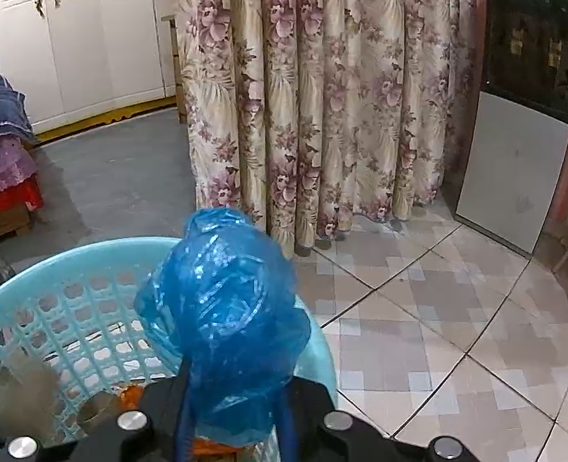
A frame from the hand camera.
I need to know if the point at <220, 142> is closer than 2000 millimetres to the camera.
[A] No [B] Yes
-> B
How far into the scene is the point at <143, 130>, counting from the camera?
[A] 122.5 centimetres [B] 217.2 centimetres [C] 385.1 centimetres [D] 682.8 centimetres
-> B
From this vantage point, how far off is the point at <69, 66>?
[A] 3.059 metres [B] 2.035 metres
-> B
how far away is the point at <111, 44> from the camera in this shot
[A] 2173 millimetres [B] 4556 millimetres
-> A
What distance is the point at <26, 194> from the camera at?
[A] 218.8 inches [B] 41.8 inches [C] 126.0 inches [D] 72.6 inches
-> B
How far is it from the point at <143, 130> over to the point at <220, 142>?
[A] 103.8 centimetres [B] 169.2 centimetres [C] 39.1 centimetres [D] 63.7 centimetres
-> B
